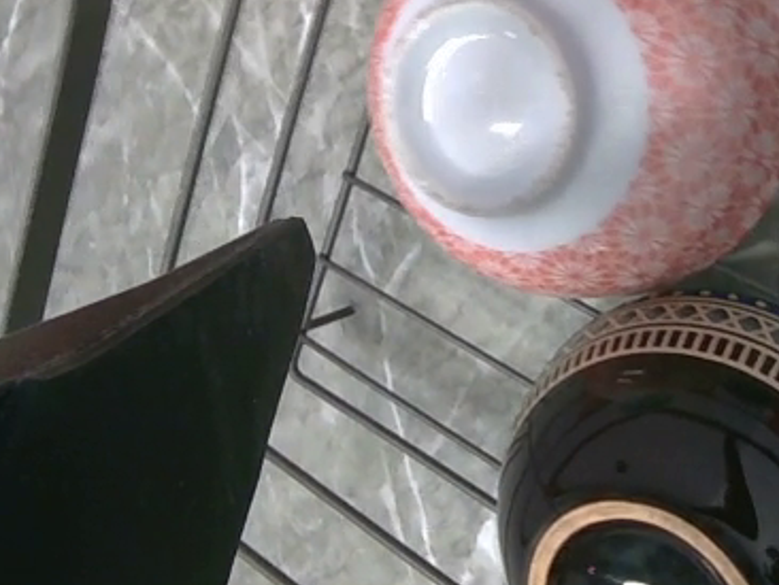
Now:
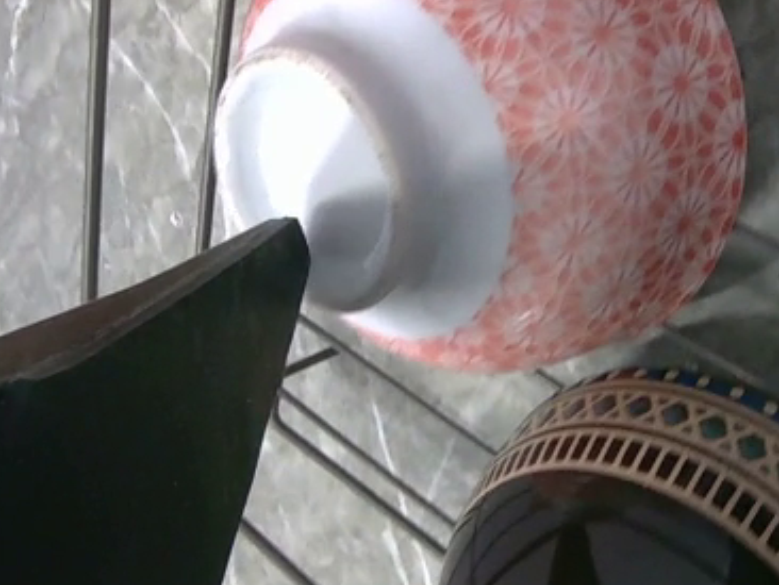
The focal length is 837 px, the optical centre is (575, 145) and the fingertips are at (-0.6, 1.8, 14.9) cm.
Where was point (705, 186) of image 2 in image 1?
[773, 131]
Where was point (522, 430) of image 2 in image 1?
[575, 343]
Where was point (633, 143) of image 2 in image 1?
[735, 84]
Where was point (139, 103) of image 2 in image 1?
[157, 82]
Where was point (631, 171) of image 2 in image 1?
[733, 106]
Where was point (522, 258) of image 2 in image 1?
[649, 169]
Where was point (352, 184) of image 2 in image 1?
[527, 98]
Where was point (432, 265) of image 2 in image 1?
[579, 174]
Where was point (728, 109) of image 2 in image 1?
out of view
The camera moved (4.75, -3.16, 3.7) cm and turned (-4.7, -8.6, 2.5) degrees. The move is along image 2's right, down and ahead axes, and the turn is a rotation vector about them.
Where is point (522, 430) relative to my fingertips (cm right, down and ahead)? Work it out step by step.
In image 1: (575, 343)
Lens distortion: small
Corrected for the turn = (575, 343) rotated by (4.7, 8.6, -2.5) degrees = (708, 271)
Disparity in x = 708 − 522 = 186 px
Pixels from centre = 708 − 575 = 133 px
Depth = (focal length × move right − pixels from centre × move ahead) / disparity = (837 × 4.75 − 133 × 3.7) / 186 = (3975.75 − 492.1) / 186 = 3483.65 / 186 = 18.7 cm
Right of the camera = (x − centre x) × depth / focal length = (522 − 575) × 18.7 / 837 = -1.2 cm
Down from the camera = (y − centre y) × depth / focal length = (430 − 145) × 18.7 / 837 = 6.4 cm
Offset = (right, down, depth) − fingertips = (-1.2, 6.4, 18.7) − (-0.6, 1.8, 14.9) = (-0.6, 4.6, 3.8) cm
If I closed now, would that point be between the fingertips? no
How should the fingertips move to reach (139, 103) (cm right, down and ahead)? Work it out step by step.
In image 1: (157, 82)
Lens distortion: small
Corrected for the turn = (157, 82) rotated by (4.7, 8.6, -2.5) degrees = (298, 33)
Disparity in x = 298 − 139 = 159 px
Pixels from centre = 298 − 575 = -277 px
Depth = (focal length × move right − pixels from centre × move ahead) / disparity = (837 × 4.75 − (-277) × 3.7) / 159 = (3975.75 − (-1024.9)) / 159 = 5000.65 / 159 = 31.5 cm
Right of the camera ≈ -16.7 cm
Down from the camera ≈ -1.6 cm
Offset = (right, down, depth) − fingertips = (-16.7, -1.6, 31.5) − (-0.6, 1.8, 14.9) = (-16.1, -3.4, 16.6) cm
If I closed now, would that point be between the fingertips? no
